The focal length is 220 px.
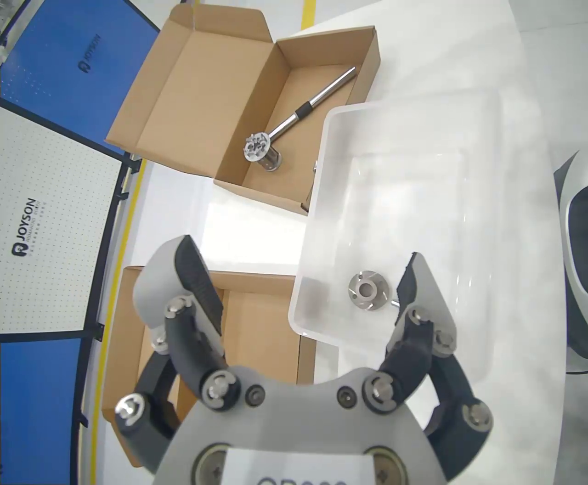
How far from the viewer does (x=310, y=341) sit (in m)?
0.32

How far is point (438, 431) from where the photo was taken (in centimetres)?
6.3

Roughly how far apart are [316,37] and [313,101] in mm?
116

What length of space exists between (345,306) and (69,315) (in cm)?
209.0

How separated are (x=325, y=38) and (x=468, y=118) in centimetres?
29.7

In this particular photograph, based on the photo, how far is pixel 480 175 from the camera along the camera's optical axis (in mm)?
278

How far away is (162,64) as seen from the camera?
0.45 metres

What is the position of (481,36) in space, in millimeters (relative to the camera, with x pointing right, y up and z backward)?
(299, 327, -301)

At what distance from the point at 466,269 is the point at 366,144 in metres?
0.23

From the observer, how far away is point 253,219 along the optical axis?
0.43 metres

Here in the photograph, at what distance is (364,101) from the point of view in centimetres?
37.4

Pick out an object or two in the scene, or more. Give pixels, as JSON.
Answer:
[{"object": "clear tray", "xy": [321, 151]}]

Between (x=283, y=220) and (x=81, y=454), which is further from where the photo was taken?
(x=81, y=454)

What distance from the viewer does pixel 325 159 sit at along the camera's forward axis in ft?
1.06

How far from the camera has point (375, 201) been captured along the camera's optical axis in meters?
0.34

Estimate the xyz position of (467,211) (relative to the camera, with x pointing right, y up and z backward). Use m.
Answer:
(0.230, 0.044, -0.278)

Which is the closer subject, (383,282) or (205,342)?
(205,342)

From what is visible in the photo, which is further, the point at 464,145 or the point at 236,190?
the point at 236,190
